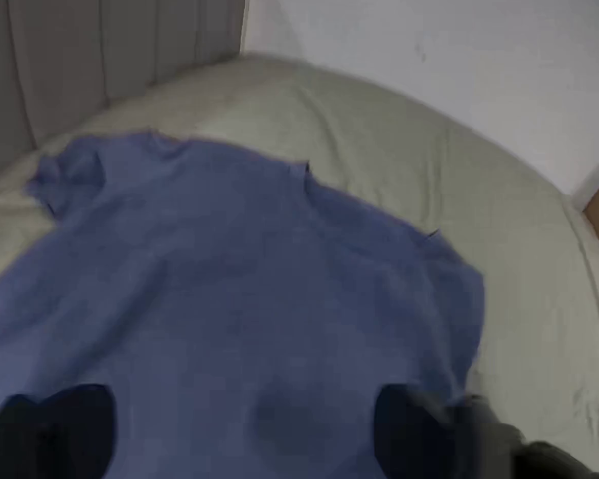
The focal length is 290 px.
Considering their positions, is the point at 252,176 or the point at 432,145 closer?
the point at 252,176

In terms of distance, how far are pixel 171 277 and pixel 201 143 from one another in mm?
209

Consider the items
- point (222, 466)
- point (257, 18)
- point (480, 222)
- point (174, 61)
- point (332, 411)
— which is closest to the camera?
point (222, 466)

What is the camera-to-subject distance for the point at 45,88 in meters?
0.269

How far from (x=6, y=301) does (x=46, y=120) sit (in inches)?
12.40

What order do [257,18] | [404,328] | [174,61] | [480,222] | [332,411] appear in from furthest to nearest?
[257,18] → [174,61] → [480,222] → [404,328] → [332,411]

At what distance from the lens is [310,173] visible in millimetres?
357

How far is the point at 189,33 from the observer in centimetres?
54.6

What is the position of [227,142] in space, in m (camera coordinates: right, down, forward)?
(-0.092, -0.130, 0.366)

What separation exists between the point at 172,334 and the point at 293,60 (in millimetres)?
977

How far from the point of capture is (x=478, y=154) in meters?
0.666

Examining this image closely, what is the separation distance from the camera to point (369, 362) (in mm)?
200

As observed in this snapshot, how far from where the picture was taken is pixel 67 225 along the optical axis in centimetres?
20.7

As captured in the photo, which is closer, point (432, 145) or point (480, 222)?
point (480, 222)

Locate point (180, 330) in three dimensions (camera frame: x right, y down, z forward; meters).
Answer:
(-0.080, 0.062, 0.179)

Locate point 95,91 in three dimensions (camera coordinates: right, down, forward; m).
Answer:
(-0.329, -0.264, 0.369)

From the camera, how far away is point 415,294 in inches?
10.07

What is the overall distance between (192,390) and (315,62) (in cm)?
103.0

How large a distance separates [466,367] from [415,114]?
0.705 m

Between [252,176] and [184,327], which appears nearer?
[184,327]

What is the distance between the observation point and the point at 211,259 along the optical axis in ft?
0.741

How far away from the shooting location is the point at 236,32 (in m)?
0.756

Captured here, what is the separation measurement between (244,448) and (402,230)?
25.6cm
